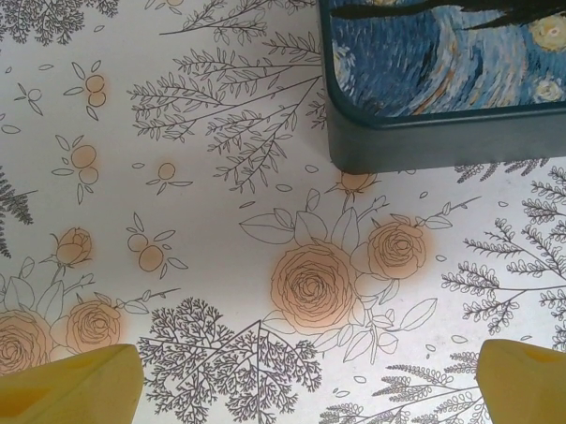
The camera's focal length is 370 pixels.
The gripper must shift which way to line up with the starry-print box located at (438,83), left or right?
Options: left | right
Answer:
right
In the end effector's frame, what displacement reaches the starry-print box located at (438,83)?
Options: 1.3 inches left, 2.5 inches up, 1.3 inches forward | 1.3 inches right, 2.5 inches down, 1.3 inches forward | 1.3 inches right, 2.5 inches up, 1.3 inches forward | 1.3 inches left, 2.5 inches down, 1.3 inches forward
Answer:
1.3 inches right, 2.5 inches up, 1.3 inches forward
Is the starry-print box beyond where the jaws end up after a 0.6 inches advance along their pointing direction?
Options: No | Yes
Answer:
Yes
